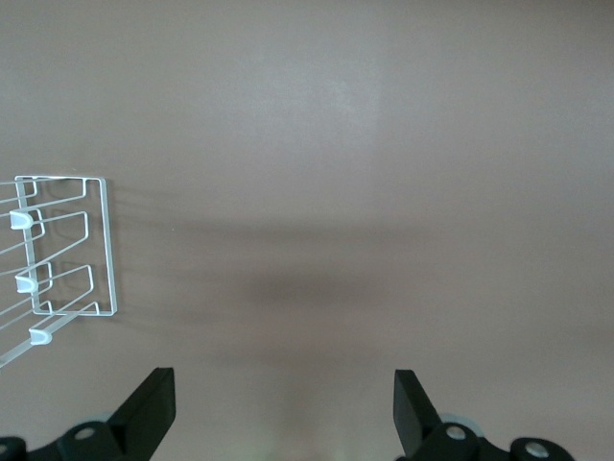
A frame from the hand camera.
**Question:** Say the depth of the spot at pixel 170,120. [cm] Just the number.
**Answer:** 55.8

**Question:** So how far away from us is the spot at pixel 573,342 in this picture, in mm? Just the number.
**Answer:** 630

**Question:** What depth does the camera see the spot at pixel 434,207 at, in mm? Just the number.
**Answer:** 582

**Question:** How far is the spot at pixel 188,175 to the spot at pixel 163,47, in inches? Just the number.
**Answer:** 7.3

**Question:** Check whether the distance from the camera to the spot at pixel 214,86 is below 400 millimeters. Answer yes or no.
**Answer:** No.

